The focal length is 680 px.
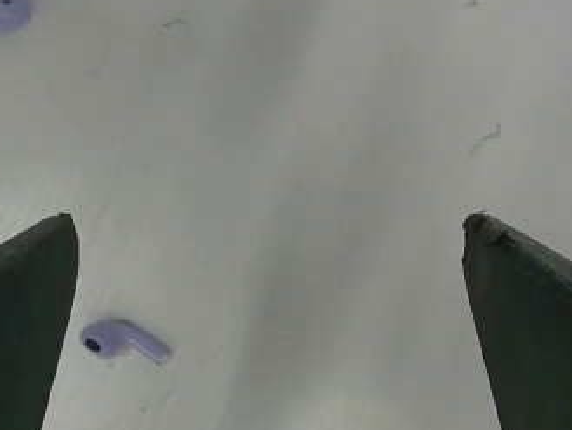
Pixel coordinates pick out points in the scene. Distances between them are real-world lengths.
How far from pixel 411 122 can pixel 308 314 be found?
8.6 centimetres

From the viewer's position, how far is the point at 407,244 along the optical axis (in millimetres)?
268

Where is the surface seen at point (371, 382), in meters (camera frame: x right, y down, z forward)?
(0.032, 0.062, 0.262)

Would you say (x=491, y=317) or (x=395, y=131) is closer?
(x=491, y=317)

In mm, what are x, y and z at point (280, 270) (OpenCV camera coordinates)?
(-2, 21, 265)

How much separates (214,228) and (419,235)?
0.080 meters

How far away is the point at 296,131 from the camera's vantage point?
271mm

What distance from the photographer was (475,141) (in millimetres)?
274

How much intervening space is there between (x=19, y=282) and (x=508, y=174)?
209 millimetres

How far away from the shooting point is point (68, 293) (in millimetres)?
145

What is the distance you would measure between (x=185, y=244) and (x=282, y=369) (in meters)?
0.060

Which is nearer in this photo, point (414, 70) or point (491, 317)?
point (491, 317)

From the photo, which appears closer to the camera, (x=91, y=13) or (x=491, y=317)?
(x=491, y=317)

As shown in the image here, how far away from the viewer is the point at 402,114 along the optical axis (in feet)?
0.897

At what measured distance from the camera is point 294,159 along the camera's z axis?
26.9 cm

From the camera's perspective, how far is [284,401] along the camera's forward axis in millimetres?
260

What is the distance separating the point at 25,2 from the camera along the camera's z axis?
0.265 m

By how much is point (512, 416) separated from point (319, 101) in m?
0.171

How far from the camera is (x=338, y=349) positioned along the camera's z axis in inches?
10.35

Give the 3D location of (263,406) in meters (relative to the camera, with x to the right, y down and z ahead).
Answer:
(-0.008, 0.071, 0.260)

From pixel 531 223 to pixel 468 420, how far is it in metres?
0.079
